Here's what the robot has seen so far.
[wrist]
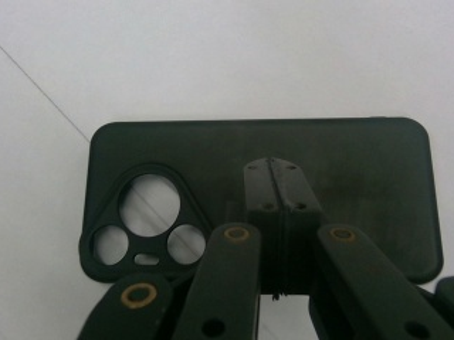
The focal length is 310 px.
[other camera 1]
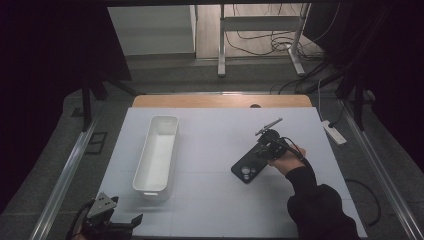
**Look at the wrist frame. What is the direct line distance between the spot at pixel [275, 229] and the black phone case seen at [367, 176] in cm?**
8.3

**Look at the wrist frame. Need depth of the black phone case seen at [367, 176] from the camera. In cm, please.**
14.0

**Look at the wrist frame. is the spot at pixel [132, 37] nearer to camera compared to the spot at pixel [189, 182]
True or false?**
false

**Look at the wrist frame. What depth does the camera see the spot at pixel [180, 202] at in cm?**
14.5

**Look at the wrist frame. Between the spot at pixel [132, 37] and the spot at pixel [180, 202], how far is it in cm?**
9.9

